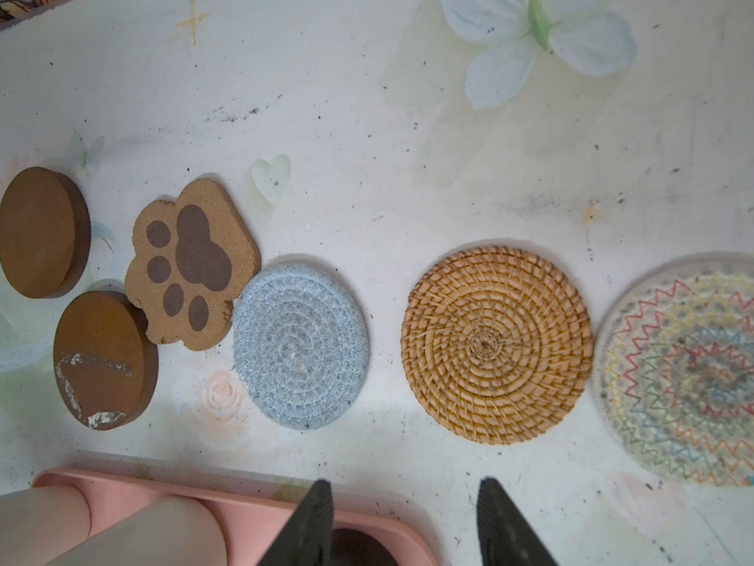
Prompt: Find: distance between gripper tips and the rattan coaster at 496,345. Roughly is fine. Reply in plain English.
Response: Distance from the claw tips to the rattan coaster at 496,345 is estimated at 11 centimetres.

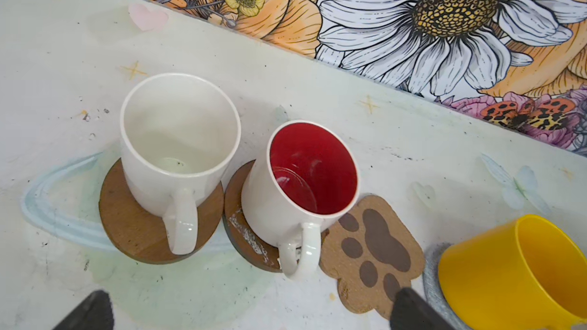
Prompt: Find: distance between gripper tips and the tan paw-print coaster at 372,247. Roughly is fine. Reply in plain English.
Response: Distance from the claw tips to the tan paw-print coaster at 372,247 is estimated at 28 centimetres.

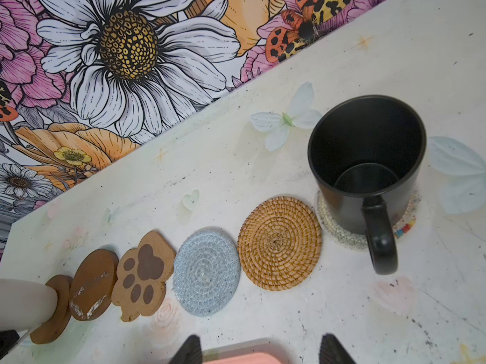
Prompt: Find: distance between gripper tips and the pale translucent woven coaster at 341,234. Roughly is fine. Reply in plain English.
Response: Distance from the claw tips to the pale translucent woven coaster is estimated at 18 centimetres.

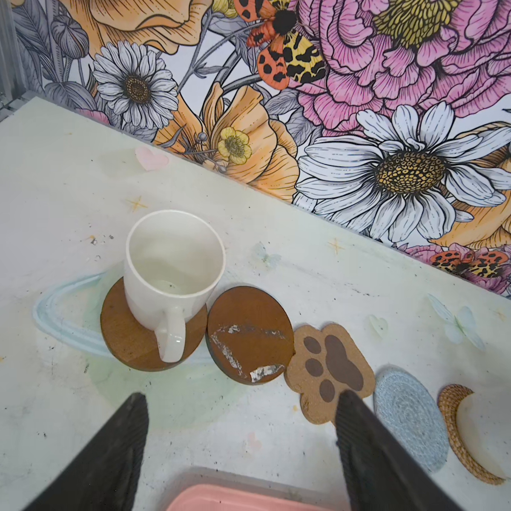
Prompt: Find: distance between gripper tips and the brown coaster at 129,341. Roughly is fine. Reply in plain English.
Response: Distance from the claw tips to the brown coaster at 129,341 is estimated at 22 centimetres.

